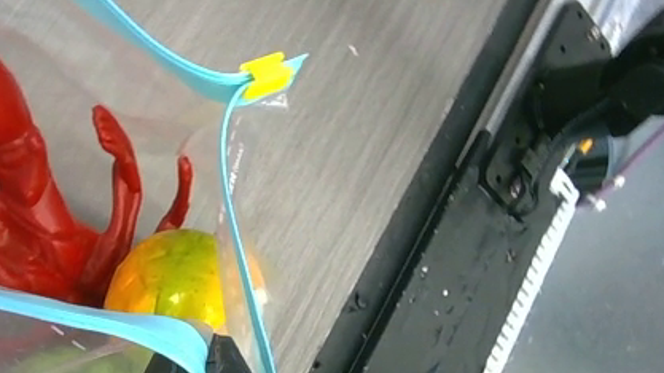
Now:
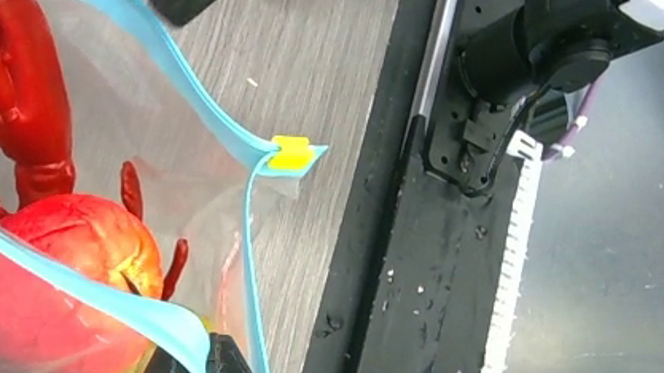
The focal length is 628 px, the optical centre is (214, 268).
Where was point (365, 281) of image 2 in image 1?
[396, 271]
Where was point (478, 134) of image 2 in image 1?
[533, 163]
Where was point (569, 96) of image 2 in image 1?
[613, 155]
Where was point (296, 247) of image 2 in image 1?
[352, 219]
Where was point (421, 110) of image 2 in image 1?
[488, 126]
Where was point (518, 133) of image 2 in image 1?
[562, 175]
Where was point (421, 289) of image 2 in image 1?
[446, 292]
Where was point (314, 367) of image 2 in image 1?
[335, 338]
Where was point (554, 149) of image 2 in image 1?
[589, 199]
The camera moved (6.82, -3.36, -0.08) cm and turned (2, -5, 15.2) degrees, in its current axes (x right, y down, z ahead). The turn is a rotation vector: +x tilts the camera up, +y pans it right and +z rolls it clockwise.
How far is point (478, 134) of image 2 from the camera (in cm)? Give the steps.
In image 1: (533, 163)
Lens distortion: small
With the camera's turn undone = (533, 163) rotated by (-2, 5, -15.2) degrees = (564, 90)
Shift in x = 564 - 478 = 86 px
Pixels from centre = 564 - 214 = 350 px
Depth = (focal length · move right - pixels from centre · move ahead) / shift = (628 · 6.82 - 350 · (-0.08)) / 86 = (4282.96 - (-28)) / 86 = 4310.96 / 86 = 50.1 cm
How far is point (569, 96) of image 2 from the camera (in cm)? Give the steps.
In image 1: (613, 155)
Lens distortion: small
With the camera's turn undone = (613, 155) rotated by (-2, 5, -15.2) degrees = (646, 58)
Shift in x = 646 - 569 = 77 px
Pixels from centre = 646 - 214 = 432 px
Depth = (focal length · move right - pixels from centre · move ahead) / shift = (628 · 6.82 - 432 · (-0.08)) / 77 = (4282.96 - (-34.56)) / 77 = 4317.52 / 77 = 56.1 cm
